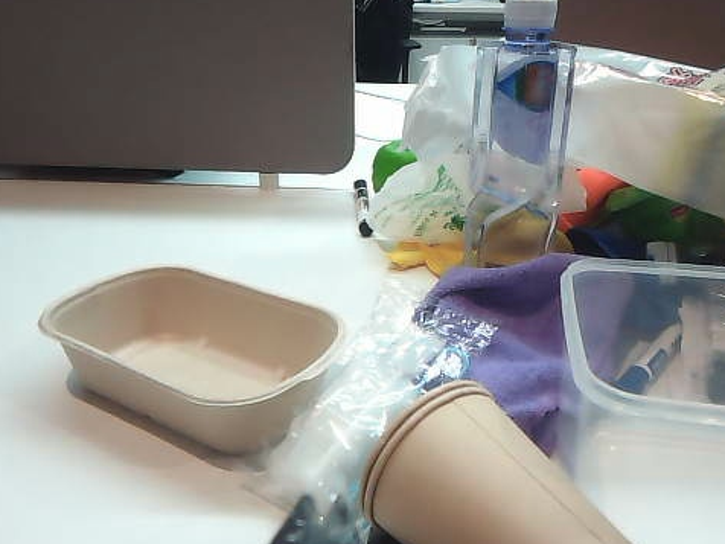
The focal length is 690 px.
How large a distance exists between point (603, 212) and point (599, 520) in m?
0.334

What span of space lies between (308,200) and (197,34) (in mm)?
209

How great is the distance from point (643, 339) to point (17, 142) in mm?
711

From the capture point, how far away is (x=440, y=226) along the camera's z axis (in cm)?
60.7

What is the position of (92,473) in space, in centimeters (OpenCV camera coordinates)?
(-14.2, 10.6, 37.6)

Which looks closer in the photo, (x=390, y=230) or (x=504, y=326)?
(x=504, y=326)

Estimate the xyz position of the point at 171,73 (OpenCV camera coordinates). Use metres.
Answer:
(-0.205, -0.213, 0.749)

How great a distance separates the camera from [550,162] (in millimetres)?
464

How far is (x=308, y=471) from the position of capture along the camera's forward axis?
0.333 m

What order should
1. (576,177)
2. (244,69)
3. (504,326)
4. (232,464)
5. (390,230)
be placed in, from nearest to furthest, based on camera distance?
1. (232,464)
2. (504,326)
3. (576,177)
4. (390,230)
5. (244,69)

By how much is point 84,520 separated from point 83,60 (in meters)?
0.557

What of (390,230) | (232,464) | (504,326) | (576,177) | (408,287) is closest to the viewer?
(232,464)

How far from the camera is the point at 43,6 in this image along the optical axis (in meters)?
0.727

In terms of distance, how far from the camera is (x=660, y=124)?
427 mm

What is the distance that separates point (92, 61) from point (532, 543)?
688mm

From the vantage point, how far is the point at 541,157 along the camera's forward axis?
461 mm

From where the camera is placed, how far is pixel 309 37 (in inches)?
28.23

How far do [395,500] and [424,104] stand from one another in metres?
0.282

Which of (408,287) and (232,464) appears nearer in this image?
(232,464)

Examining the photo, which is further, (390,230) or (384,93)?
(384,93)

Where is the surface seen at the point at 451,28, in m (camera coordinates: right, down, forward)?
(0.457, -1.250, 3.493)

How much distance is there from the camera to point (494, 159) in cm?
46.6

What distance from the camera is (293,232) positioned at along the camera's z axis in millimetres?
691
